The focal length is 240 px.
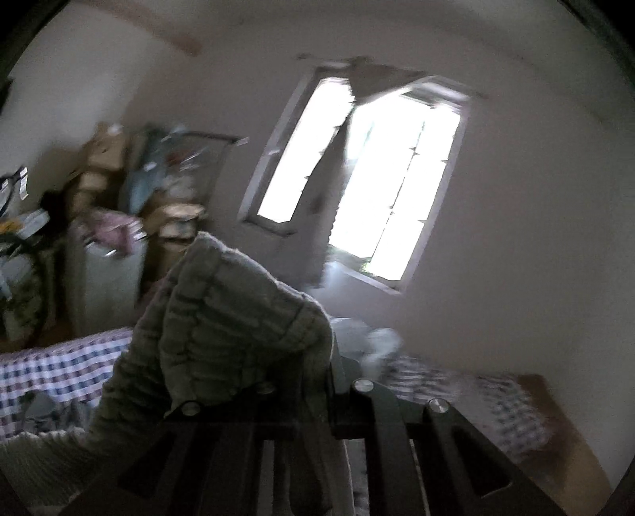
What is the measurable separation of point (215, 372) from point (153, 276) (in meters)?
1.394

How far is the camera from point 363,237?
124.6 centimetres

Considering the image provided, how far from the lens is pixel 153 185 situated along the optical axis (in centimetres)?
116.9

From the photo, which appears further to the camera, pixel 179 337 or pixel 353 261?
pixel 353 261

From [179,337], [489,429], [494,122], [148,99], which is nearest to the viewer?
[179,337]

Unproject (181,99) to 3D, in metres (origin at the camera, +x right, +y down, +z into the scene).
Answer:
(-1.062, -1.426, 1.376)

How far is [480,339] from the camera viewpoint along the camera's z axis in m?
0.953

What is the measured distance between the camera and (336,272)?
1.168 m

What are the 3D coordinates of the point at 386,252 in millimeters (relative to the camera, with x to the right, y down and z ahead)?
(377, -119, 1216)

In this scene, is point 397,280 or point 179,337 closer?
point 179,337

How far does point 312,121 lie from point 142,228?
1134 mm

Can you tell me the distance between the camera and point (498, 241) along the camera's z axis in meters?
0.915

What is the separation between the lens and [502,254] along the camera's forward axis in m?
0.910

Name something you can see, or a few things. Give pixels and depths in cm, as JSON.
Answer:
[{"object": "garment", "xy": [238, 310], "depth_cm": 8.7}]

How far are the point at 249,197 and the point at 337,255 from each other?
24.06 inches

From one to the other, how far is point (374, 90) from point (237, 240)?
3.777 ft

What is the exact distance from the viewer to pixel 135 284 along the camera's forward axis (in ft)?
3.609

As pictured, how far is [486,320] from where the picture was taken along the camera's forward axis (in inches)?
37.19
